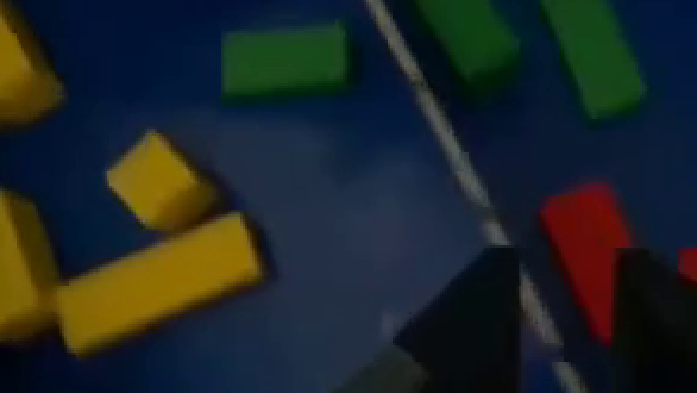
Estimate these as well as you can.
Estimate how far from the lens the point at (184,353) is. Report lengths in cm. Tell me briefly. Seen from the camera, the point at (184,353) lies at a depth of 36.9 cm.
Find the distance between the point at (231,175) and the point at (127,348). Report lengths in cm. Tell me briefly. Taking depth into account, the point at (231,175) and the point at (127,348) are 9.0 cm apart.
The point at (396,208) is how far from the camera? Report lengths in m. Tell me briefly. From where the picture was taken, the point at (396,208) is about 0.365 m away.
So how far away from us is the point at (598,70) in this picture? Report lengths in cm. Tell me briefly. Looking through the camera, the point at (598,70) is about 34.0 cm away.
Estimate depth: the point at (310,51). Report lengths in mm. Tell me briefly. From where the picture was taken, the point at (310,51) is about 375 mm away.
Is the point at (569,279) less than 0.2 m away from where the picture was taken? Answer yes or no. no
